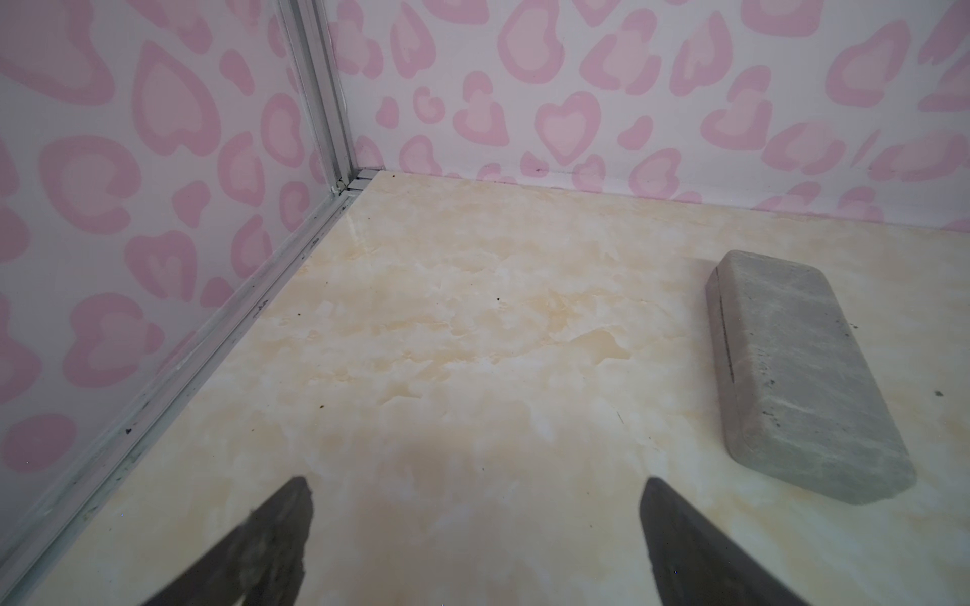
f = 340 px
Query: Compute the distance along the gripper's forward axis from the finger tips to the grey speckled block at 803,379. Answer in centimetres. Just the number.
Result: 8.9
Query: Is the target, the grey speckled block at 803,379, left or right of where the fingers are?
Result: right
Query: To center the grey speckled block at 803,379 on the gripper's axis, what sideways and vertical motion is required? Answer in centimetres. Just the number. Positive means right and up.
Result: 18.9, -3.4
